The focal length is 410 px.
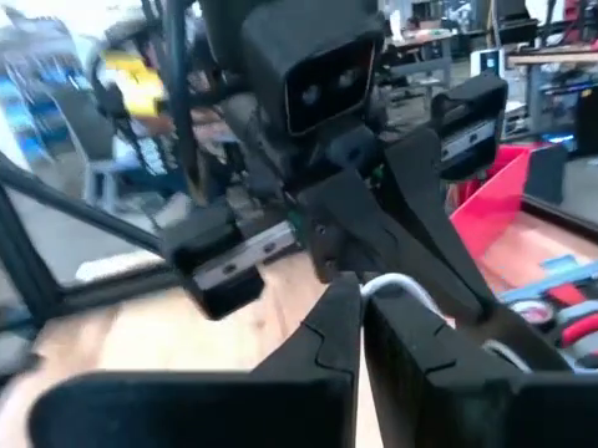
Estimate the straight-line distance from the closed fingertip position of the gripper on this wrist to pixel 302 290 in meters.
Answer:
0.423

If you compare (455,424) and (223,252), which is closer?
(455,424)

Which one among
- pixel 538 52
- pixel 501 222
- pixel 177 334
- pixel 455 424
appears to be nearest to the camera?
pixel 455 424

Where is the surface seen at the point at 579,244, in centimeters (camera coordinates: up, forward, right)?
(-2.6, 49.1, 35.6)

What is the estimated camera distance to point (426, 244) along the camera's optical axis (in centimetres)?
15.0

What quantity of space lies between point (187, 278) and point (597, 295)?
0.398m

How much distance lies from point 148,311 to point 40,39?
3910 millimetres

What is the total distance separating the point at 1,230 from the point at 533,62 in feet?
11.367

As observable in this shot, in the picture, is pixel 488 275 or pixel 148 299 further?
pixel 148 299

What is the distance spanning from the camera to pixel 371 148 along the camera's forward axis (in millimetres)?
166

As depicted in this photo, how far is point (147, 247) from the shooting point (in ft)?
1.930

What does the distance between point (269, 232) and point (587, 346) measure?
0.999 ft

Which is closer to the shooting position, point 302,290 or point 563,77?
point 302,290

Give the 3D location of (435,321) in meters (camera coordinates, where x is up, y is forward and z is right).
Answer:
(-0.018, 0.074, 0.025)

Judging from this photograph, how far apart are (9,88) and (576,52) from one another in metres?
4.470

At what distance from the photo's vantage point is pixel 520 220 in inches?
22.83

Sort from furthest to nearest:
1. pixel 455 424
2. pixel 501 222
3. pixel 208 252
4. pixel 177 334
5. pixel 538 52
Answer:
pixel 538 52, pixel 501 222, pixel 177 334, pixel 208 252, pixel 455 424

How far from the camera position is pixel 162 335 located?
0.498 meters

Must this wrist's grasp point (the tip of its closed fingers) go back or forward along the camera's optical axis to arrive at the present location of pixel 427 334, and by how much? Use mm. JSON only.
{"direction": "back", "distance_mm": 40}

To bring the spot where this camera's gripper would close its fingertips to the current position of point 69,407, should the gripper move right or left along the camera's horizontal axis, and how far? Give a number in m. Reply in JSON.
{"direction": "left", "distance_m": 0.037}

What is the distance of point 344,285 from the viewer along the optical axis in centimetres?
9.3

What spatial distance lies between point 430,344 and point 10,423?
19.45 inches

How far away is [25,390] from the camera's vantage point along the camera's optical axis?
455 millimetres

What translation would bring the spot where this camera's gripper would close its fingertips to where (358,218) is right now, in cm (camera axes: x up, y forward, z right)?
(2.1, 5.2, 0.6)

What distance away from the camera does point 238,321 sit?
49.3 cm

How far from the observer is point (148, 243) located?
58.7 cm

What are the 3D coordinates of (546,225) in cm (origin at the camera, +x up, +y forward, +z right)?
(-0.3, 55.0, 34.9)
